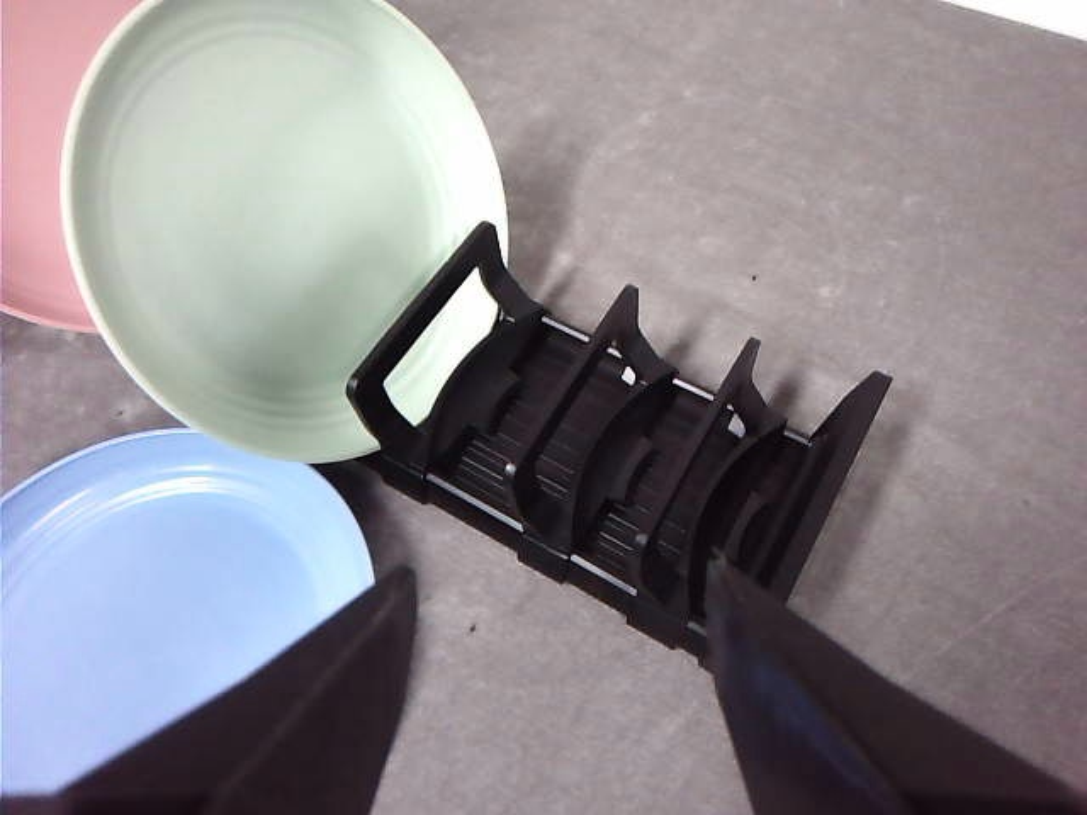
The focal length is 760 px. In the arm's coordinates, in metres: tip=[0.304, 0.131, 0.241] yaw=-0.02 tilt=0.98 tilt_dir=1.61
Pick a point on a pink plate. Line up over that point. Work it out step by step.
Pink plate: at (55, 38)
Going straight down, the gripper lands at: (597, 796)
Gap right in the image: about -0.250 m
Gap up in the image: about 0.306 m
Image right, in the arm's axes = (cos(yaw), sin(yaw)) = (cos(-0.02), sin(-0.02)) = (1.000, -0.020)
Image up, in the arm's axes = (-sin(yaw), cos(yaw)) = (0.020, 1.000)
Move = gap right * image right + gap up * image up = -0.250 * (1.000, -0.020) + 0.306 * (0.020, 1.000) = (-0.244, 0.311) m
New position = tip + move = (0.304, 0.131) + (-0.244, 0.311) = (0.060, 0.442) m
Distance to move = sqrt((-0.244)^2 + 0.311^2) = 0.395 m
Lined up already (within 0.02 m)? 0.395 >= 0.02, so no
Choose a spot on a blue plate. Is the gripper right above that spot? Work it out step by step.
Blue plate: at (172, 556)
Going straight down, the gripper lands at: (597, 796)
Gap right in the image: about -0.190 m
Gap up in the image: about 0.095 m
Image right, in the arm's axes = (cos(yaw), sin(yaw)) = (cos(-0.02), sin(-0.02)) = (1.000, -0.020)
Image up, in the arm's axes = (-sin(yaw), cos(yaw)) = (0.020, 1.000)
Move = gap right * image right + gap up * image up = -0.190 * (1.000, -0.020) + 0.095 * (0.020, 1.000) = (-0.188, 0.099) m
New position = tip + move = (0.304, 0.131) + (-0.188, 0.099) = (0.116, 0.230) m
Distance to move = sqrt((-0.188)^2 + 0.099^2) = 0.212 m
Lined up (within 0.02 m)? 0.212 >= 0.02, so no
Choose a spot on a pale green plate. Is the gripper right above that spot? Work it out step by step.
Pale green plate: at (281, 162)
Going straight down, the gripper lands at: (597, 796)
Gap right in the image: about -0.126 m
Gap up in the image: about 0.224 m
Image right, in the arm's axes = (cos(yaw), sin(yaw)) = (cos(-0.02), sin(-0.02)) = (1.000, -0.020)
Image up, in the arm's axes = (-sin(yaw), cos(yaw)) = (0.020, 1.000)
Move = gap right * image right + gap up * image up = -0.126 * (1.000, -0.020) + 0.224 * (0.020, 1.000) = (-0.122, 0.227) m
New position = tip + move = (0.304, 0.131) + (-0.122, 0.227) = (0.182, 0.358) m
Distance to move = sqrt((-0.122)^2 + 0.227^2) = 0.258 m
Lined up (within 0.02 m)? 0.258 >= 0.02, so no
